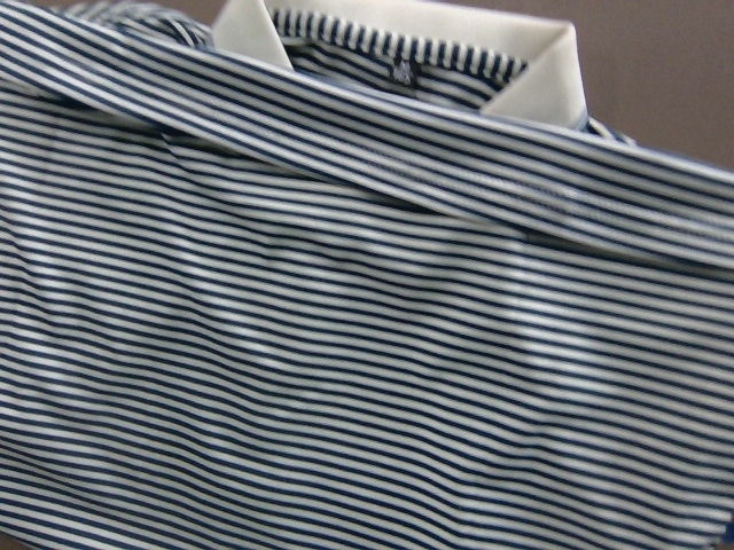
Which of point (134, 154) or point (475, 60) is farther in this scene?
point (134, 154)

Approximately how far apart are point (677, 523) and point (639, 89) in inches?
8.05

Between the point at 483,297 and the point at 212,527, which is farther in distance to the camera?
the point at 212,527

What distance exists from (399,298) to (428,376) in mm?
41

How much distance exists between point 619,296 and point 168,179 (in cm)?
23.2

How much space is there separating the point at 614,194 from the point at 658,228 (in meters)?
0.026

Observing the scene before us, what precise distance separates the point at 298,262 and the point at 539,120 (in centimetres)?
13.3

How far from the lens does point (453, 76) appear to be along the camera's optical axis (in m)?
0.255

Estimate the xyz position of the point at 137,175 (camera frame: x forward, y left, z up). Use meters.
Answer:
(0.281, 0.122, 0.052)

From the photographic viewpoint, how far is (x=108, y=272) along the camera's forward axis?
10.95 inches

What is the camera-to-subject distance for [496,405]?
0.253 meters

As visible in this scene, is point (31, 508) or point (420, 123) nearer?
point (420, 123)

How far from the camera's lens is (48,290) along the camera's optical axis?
0.924 feet

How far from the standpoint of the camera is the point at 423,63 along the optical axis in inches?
10.07

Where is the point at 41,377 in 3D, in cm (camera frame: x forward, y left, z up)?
(28.6, 17.7, -5.6)

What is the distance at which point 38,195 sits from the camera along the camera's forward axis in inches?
11.25

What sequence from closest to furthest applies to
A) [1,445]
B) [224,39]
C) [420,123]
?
1. [420,123]
2. [224,39]
3. [1,445]

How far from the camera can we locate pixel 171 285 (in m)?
0.273

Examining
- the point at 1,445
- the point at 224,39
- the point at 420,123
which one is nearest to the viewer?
the point at 420,123

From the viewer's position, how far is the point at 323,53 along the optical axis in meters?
0.264

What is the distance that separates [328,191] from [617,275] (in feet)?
0.467

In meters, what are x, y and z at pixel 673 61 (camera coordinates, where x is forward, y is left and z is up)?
(0.251, -0.145, 0.101)

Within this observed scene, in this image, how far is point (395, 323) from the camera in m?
0.263
